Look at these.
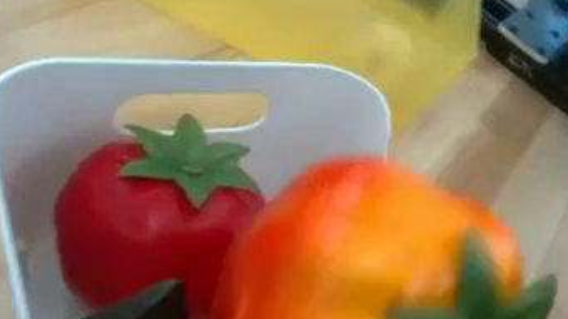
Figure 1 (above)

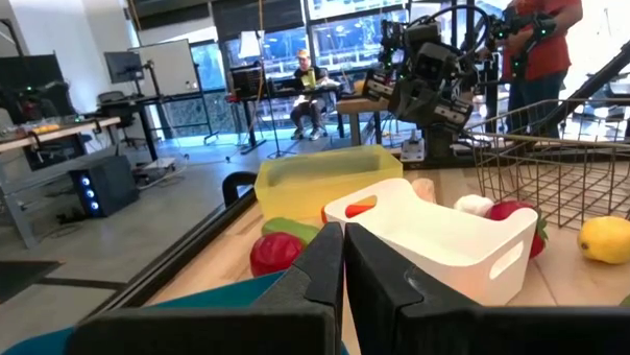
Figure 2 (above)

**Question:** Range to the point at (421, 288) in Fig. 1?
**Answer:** Close to 0.088 metres.

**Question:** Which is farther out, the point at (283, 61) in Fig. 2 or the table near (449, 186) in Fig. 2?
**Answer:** The point at (283, 61) in Fig. 2 sits farther back.

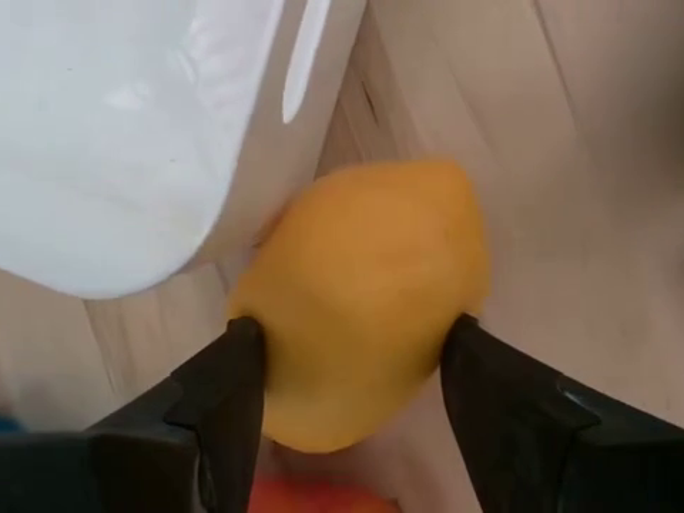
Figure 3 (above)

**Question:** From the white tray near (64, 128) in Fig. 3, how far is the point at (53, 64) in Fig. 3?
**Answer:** 0.024 metres

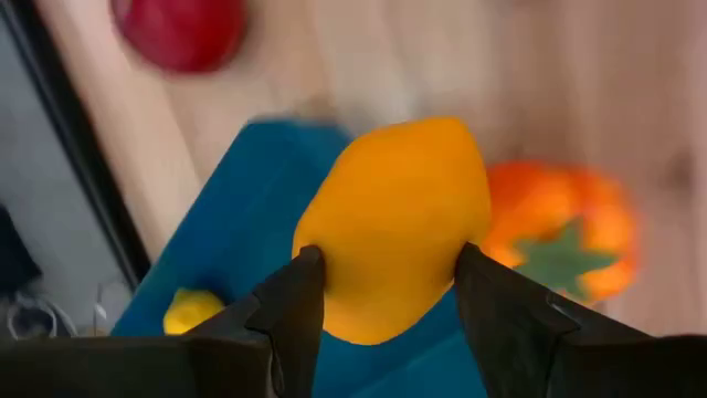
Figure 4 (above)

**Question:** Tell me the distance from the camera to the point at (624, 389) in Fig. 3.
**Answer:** About 0.140 metres from the camera.

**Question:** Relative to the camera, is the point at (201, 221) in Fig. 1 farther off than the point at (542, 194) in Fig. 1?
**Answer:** No

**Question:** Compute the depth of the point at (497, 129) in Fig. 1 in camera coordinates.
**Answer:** Around 0.386 metres.

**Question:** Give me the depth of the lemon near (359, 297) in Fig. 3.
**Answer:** Roughly 0.090 metres.

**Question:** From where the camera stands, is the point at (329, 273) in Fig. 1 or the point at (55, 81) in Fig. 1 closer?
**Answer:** The point at (329, 273) in Fig. 1, it seems.

